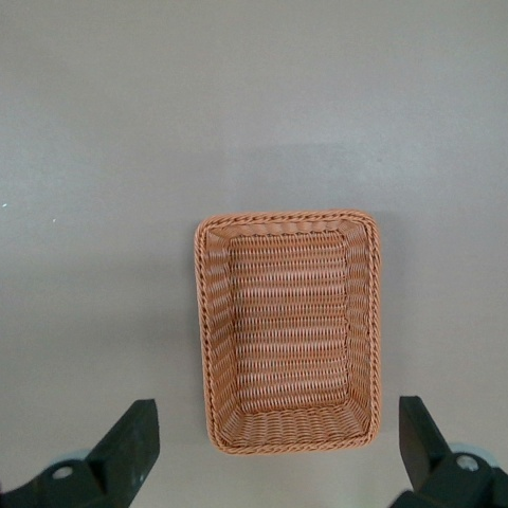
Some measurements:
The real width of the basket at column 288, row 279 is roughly 0.24 meters.
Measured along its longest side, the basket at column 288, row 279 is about 0.34 meters.
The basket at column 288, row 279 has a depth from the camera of 0.60 meters.
